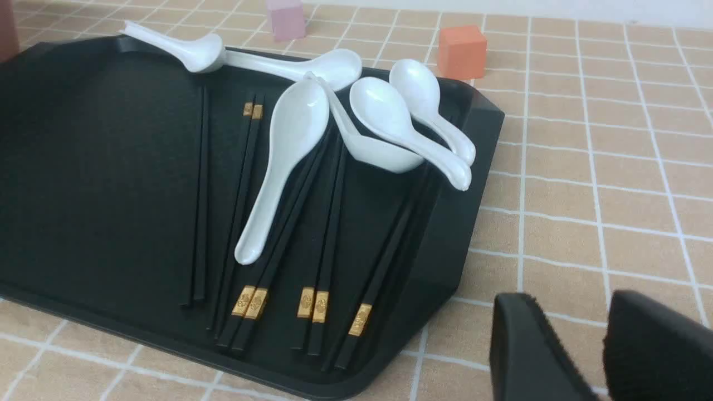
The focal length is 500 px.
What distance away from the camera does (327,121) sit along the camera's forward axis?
389 mm

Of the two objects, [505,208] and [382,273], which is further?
[505,208]

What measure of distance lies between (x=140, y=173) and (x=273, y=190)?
105 millimetres

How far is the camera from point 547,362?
8.7cm

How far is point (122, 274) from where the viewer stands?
0.312 m

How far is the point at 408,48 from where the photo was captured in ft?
1.659

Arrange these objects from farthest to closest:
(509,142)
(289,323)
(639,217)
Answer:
1. (509,142)
2. (639,217)
3. (289,323)

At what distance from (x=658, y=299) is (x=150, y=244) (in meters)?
0.314

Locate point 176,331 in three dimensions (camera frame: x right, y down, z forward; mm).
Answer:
(-107, 69, 287)

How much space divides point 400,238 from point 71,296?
201 millimetres

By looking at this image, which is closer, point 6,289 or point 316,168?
point 6,289

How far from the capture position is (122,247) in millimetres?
325

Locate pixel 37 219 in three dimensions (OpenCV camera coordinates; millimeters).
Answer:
(-218, 6, 336)

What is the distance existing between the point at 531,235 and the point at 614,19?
358 mm

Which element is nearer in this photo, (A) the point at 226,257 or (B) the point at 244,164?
(A) the point at 226,257

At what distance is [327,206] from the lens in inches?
13.66

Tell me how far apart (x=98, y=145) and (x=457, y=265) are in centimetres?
29.4

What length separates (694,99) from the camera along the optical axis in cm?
44.7

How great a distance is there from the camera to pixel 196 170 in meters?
0.375

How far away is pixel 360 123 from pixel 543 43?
24.8 cm

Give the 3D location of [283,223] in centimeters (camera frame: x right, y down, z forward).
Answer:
(-5.6, 0.9, 33.7)

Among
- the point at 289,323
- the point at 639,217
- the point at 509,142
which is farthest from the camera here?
the point at 509,142

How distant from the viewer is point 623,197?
36.2 cm
